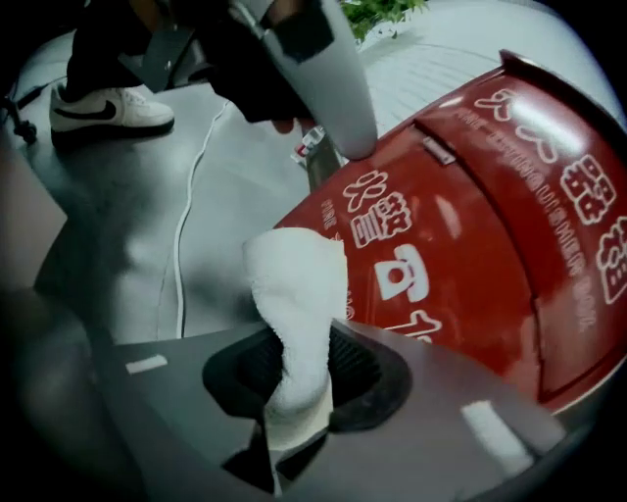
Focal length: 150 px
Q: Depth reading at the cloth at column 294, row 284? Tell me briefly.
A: Maybe 8.5 centimeters.
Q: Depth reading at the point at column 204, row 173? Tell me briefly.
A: Approximately 28.5 centimeters.
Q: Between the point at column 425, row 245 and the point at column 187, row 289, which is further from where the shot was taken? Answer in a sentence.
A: It would be the point at column 187, row 289.
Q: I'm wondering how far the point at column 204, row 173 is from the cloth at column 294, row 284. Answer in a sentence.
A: My estimate is 37.3 centimeters.
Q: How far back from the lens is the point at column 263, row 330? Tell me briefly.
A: About 7.2 centimeters from the camera.
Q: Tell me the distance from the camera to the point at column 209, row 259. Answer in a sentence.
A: I'd say 23.4 centimeters.
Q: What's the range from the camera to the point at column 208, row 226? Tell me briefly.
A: 25.5 centimeters.
